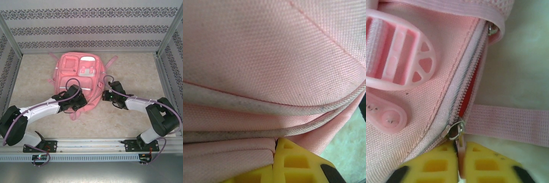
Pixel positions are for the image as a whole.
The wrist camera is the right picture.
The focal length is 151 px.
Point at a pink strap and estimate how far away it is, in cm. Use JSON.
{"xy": [522, 124], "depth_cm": 11.5}
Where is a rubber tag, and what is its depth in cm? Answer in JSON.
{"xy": [377, 110], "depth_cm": 7.4}
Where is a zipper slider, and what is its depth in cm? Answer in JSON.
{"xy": [453, 131], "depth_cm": 8.8}
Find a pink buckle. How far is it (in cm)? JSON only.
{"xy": [388, 49], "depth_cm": 6.8}
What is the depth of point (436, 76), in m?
0.081
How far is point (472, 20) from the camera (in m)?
0.083
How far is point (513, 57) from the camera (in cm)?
13.4
